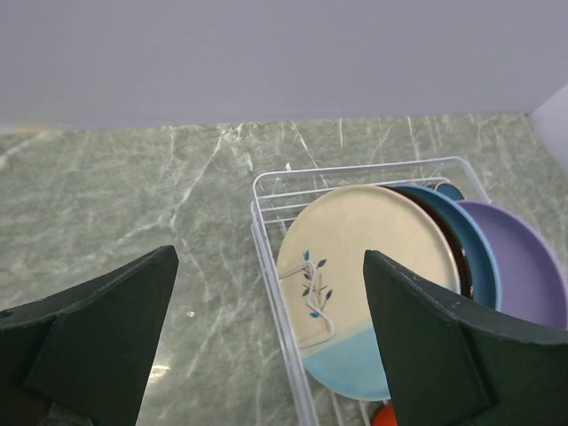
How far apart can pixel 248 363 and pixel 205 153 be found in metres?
0.289

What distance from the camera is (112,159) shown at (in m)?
0.457

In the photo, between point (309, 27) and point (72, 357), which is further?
point (309, 27)

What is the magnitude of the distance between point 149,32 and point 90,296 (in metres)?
0.375

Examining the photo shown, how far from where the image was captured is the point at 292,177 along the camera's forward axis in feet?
1.712

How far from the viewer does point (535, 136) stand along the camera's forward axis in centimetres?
74.5

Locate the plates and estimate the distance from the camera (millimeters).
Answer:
(377,227), 340 millimeters

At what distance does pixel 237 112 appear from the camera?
1.721 feet

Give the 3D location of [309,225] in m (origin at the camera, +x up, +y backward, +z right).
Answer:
(-0.012, -0.397, 0.030)

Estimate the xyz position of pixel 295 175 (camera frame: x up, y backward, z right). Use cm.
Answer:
(6.0, -52.4, 1.8)

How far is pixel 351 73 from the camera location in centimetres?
51.9

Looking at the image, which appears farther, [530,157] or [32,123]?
[530,157]

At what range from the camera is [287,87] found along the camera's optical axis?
1.670 ft

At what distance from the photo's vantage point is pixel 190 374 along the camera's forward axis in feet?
1.215

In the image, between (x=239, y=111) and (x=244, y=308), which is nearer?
(x=244, y=308)

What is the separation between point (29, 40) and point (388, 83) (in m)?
0.480

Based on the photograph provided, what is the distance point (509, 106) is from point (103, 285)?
2.864 feet

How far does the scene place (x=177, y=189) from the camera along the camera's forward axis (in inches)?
18.24
